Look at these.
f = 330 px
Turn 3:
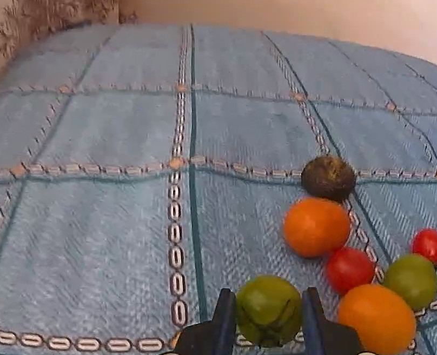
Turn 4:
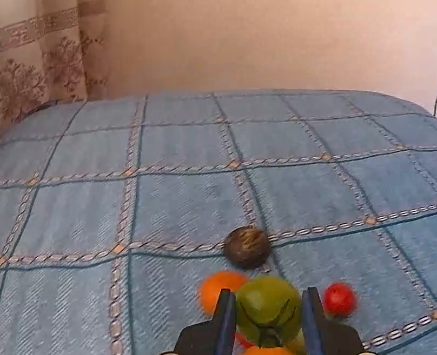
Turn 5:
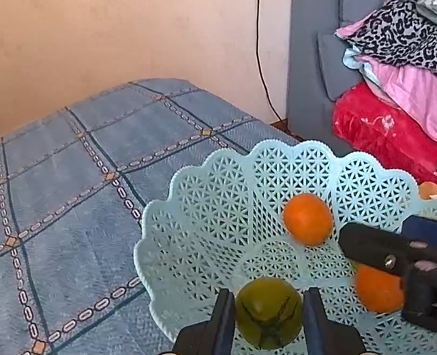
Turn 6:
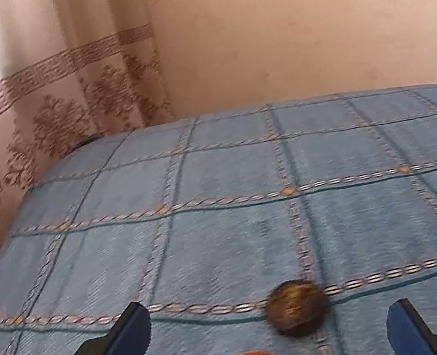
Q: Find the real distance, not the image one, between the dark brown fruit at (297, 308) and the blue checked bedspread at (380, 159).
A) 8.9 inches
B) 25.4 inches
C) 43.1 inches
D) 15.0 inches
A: A) 8.9 inches
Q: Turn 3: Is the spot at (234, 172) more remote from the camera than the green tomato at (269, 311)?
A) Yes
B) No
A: A) Yes
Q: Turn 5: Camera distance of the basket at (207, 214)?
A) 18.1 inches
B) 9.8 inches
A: B) 9.8 inches
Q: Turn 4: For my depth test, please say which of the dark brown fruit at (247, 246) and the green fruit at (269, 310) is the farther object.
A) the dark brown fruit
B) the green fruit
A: A) the dark brown fruit
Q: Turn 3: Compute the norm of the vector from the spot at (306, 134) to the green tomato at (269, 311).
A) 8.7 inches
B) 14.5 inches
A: A) 8.7 inches
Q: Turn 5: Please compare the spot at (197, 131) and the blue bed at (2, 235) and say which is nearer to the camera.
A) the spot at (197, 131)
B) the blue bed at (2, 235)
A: B) the blue bed at (2, 235)
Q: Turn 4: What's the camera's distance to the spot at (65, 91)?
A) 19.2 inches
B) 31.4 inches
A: B) 31.4 inches
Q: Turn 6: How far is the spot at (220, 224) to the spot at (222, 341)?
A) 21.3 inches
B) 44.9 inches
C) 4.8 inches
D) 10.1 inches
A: C) 4.8 inches
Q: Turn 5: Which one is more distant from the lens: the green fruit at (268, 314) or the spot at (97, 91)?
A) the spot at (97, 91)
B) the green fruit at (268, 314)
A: A) the spot at (97, 91)
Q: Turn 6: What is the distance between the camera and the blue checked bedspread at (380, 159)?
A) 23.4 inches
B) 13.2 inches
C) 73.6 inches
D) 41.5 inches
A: B) 13.2 inches
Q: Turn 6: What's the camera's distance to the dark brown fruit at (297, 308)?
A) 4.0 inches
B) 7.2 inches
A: B) 7.2 inches
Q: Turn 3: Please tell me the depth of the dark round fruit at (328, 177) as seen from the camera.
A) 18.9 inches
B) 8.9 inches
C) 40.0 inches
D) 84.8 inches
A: B) 8.9 inches
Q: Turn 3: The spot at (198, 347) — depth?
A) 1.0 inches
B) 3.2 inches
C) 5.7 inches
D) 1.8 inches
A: B) 3.2 inches
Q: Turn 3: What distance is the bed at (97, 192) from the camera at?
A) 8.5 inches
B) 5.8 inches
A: A) 8.5 inches
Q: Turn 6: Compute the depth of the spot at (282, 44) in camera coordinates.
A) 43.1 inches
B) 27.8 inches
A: A) 43.1 inches
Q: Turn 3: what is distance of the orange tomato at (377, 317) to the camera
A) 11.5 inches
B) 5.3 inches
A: B) 5.3 inches
